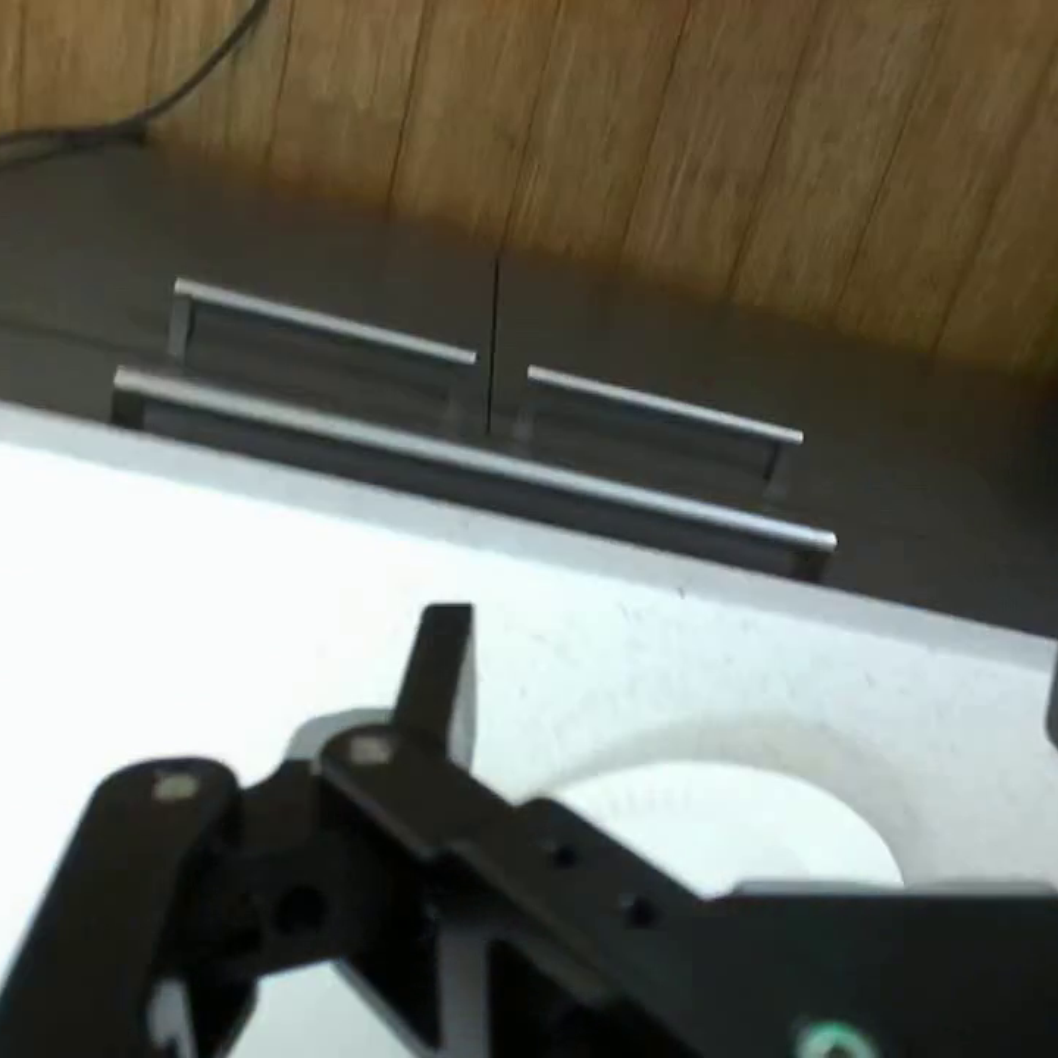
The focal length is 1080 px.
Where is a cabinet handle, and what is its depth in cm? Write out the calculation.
Location: (143, 384)
Endpoints: (114, 392), (832, 552)
Size in pixels = √((832 − 114)² + (552 − 392)²) = 736 px
Actual size ≈ 31.1 cm
Depth = focal length × actual size ÷ size in pixels = 1080 × 31.1 ÷ 736 = 45.6 cm
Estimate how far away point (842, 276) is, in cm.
116.2
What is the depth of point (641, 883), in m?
0.090
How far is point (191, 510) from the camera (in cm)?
37.3
